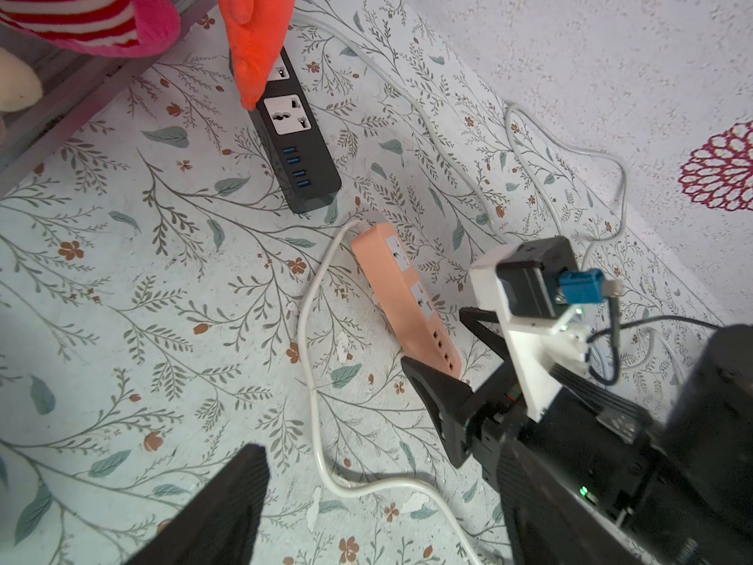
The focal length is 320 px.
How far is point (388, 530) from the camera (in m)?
0.282
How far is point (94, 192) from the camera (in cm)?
24.6
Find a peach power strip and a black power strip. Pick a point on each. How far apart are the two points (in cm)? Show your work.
Peach power strip: at (391, 273), depth ≈ 29.3 cm
Black power strip: at (282, 116), depth ≈ 29.4 cm
Offset in the image plane ≈ 17.0 cm
Depth offset = 29.4 - 29.3 = 0.1 cm
Straight-line distance = sqrt(offset in the image plane^2 + depth offset^2) = sqrt(17.0^2 + 0.1^2) = 17.0 cm
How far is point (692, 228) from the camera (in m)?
0.578
